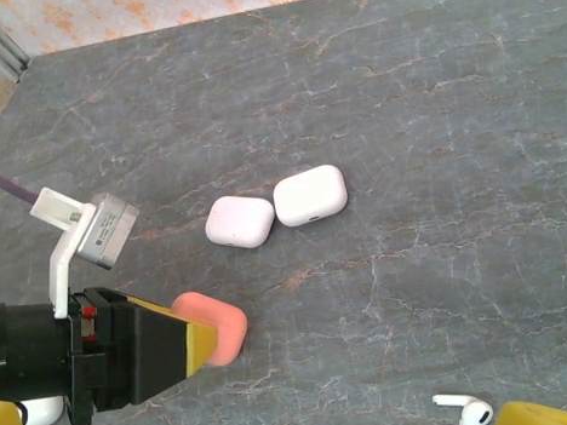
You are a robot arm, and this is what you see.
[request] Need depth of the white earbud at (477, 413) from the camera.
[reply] 26.8 cm
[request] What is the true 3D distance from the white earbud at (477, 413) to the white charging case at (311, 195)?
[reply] 19.3 cm
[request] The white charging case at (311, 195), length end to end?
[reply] 5.8 cm
